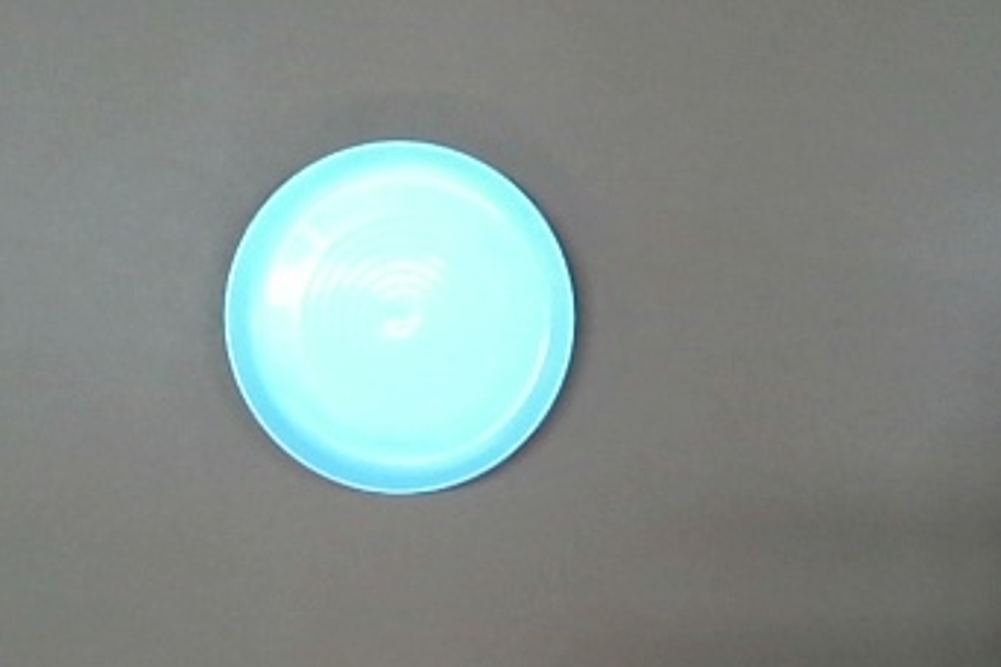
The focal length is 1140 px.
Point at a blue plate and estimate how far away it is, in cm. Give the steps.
Pixel: (399, 285)
Endpoints: (275, 193), (523, 441)
Apparent size = sqrt((523 - 275)**2 + (441 - 193)**2) = 351 px
True size ~ 18.6 cm
Distance = focal length * true size / apparent size = 1140 * 18.6 / 351 = 60.4 cm
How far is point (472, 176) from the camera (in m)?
0.598
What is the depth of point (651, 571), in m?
0.628
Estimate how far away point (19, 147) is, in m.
0.613
